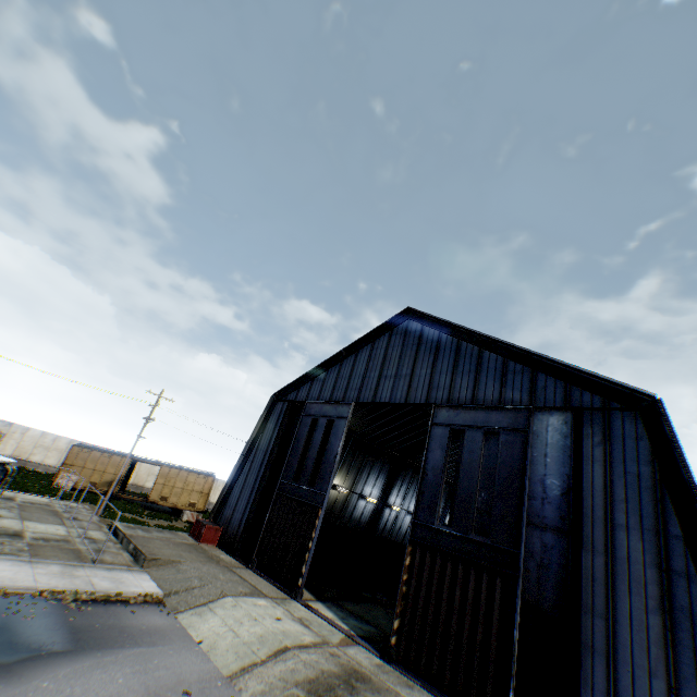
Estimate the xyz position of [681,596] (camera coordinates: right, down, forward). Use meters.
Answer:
(9.19, 6.84, 9.62)

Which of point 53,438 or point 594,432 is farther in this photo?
point 53,438

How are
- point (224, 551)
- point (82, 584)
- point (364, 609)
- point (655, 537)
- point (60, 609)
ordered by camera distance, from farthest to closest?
point (224, 551)
point (364, 609)
point (82, 584)
point (60, 609)
point (655, 537)

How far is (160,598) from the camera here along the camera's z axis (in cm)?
1456

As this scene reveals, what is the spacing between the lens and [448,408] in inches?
669

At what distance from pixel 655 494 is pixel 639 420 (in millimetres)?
2414

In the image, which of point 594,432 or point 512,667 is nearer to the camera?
point 512,667

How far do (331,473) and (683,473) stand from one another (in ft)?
49.1

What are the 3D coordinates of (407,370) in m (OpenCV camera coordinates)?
(3.42, 1.29, 20.09)

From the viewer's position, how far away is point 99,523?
22391 millimetres

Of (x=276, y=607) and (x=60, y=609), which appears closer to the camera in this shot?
(x=60, y=609)

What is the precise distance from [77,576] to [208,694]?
808 centimetres

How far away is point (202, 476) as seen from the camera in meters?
34.5

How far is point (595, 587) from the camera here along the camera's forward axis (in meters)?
10.8

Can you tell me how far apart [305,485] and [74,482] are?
23.4 m

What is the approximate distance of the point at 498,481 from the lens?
45.7 feet

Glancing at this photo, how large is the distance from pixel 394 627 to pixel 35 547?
1595 cm

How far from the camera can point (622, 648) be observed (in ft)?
32.4

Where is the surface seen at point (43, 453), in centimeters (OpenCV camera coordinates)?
(-2989, 1028, 3409)

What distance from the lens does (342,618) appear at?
55.3 feet

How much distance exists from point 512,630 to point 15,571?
1763cm

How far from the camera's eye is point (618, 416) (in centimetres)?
1250

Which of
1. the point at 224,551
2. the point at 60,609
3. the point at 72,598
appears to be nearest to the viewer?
the point at 60,609
